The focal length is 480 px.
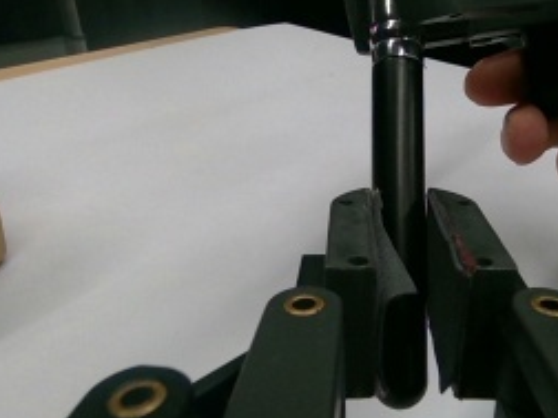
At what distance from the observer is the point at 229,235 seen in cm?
23.5

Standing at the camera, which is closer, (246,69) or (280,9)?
(246,69)

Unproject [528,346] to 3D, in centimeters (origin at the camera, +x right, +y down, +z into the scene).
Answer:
(3.3, 1.8, 6.0)

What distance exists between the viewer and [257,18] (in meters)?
1.49

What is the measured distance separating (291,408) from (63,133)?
12.43 inches

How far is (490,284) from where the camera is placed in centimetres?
7.0

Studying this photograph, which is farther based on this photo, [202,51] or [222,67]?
[202,51]

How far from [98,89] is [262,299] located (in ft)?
0.90

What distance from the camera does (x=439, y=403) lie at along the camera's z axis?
154 millimetres

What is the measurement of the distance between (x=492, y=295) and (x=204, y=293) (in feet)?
0.48

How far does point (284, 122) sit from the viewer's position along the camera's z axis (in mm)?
351

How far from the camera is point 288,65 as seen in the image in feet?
1.54

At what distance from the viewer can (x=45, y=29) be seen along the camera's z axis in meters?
1.65

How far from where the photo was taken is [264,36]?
1.841 ft

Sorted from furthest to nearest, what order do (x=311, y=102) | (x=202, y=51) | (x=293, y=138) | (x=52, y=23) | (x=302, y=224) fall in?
(x=52, y=23), (x=202, y=51), (x=311, y=102), (x=293, y=138), (x=302, y=224)

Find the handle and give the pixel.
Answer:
(399, 140)

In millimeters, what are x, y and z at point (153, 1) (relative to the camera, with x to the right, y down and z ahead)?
(-520, -882, 2132)

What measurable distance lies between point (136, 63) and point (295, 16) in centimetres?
108.9
